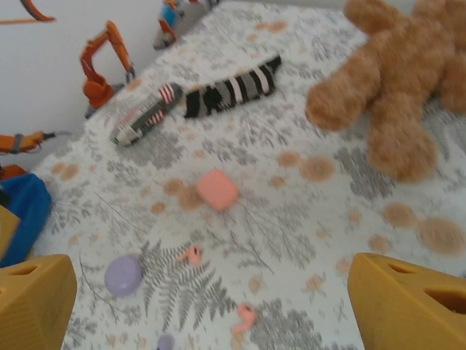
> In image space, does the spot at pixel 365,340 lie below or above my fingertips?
In the camera image, the spot at pixel 365,340 is below the fingertips.
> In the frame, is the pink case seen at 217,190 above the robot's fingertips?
Yes.
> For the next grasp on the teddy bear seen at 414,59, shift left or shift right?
Relative to the gripper, the teddy bear seen at 414,59 is on the right.
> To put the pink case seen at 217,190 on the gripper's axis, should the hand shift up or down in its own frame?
To aim directly at the pink case seen at 217,190, the end effector must shift, in its own frame, down.
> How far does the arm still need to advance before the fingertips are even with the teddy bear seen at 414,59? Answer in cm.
Projected onto the approach axis, the distance from the fingertips to the teddy bear seen at 414,59 comes to 31.4 cm.
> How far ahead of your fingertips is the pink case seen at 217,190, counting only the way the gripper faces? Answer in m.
The forward offset of the pink case seen at 217,190 from the gripper's fingertips along the tool axis is 0.291 m.
